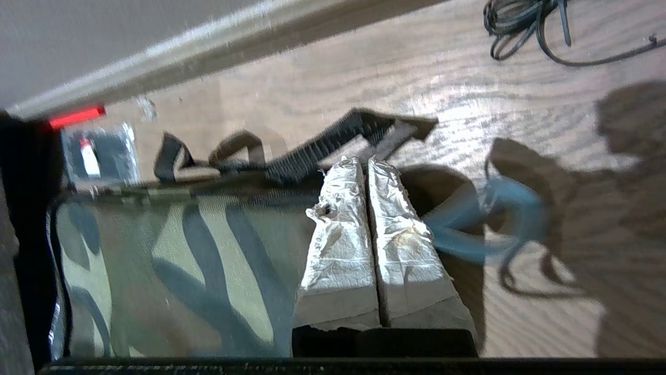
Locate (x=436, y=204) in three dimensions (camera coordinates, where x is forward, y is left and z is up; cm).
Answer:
(30.0, -9.1, -1.2)

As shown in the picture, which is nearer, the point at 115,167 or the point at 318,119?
the point at 318,119

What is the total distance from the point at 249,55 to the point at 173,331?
0.29 m

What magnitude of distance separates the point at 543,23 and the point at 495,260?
7.36 inches

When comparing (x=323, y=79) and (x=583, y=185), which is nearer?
(x=583, y=185)

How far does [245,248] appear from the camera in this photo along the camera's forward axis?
0.525 ft

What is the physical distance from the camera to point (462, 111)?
0.918 feet

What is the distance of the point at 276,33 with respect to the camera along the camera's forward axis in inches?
13.46

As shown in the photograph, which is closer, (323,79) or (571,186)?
(571,186)

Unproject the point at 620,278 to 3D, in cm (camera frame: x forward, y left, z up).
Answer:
(24.1, -20.7, -6.3)

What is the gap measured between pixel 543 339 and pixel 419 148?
0.19 metres

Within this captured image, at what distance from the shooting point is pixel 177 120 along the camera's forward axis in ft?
1.49

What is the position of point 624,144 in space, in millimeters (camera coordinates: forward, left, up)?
(231, -201, 33)

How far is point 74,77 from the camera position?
476mm

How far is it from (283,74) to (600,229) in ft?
1.04

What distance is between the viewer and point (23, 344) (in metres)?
0.59

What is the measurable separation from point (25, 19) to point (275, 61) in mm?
230

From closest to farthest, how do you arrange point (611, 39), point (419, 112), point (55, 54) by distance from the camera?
point (611, 39) < point (419, 112) < point (55, 54)

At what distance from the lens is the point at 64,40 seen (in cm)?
35.7

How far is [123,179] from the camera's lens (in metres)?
0.54

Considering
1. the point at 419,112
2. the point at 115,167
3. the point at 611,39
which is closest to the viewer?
the point at 611,39

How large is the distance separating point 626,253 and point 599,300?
0.04 meters

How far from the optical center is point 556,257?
0.849ft
